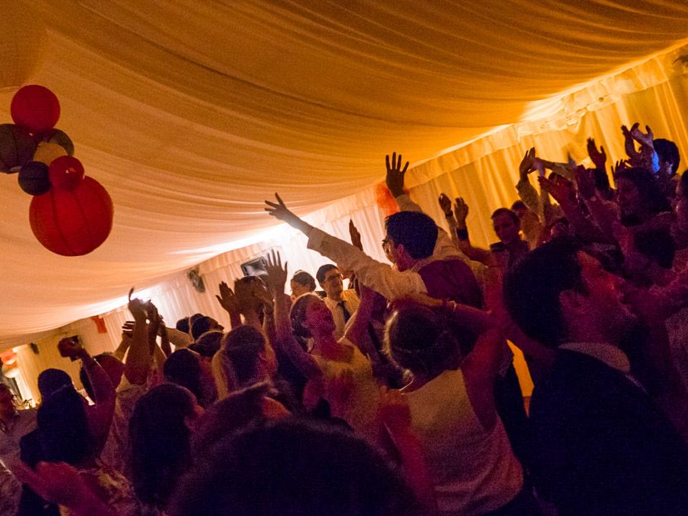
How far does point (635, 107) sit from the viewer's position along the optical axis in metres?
5.46

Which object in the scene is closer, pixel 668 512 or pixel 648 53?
pixel 668 512

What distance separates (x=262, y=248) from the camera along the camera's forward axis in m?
9.93

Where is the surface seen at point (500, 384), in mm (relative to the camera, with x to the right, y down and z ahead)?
(625, 506, 2641)

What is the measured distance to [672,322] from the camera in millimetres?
2053

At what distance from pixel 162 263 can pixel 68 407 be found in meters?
7.33

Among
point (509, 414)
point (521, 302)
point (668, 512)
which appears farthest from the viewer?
point (509, 414)

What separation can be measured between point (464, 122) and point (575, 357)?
4.52m

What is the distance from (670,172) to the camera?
3.46 meters

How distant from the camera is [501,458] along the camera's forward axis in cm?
180

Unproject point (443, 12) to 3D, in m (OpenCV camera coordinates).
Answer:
(0.50, -1.24, 3.32)

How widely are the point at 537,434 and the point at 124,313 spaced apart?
13443 mm

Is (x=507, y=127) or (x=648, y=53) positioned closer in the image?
(x=648, y=53)

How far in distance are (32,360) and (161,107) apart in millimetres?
13806

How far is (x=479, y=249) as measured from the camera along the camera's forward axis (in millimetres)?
3715

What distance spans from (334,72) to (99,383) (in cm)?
226

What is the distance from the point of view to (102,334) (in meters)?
14.6

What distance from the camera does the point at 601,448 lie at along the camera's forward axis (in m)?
1.19

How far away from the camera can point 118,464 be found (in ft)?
9.51

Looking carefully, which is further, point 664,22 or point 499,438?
point 664,22

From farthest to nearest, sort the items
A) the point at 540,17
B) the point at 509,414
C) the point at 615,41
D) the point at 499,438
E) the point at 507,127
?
the point at 507,127 → the point at 615,41 → the point at 540,17 → the point at 509,414 → the point at 499,438

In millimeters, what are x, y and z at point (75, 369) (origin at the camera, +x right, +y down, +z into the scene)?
(-6241, 2596, 15262)

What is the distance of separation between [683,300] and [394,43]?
237cm
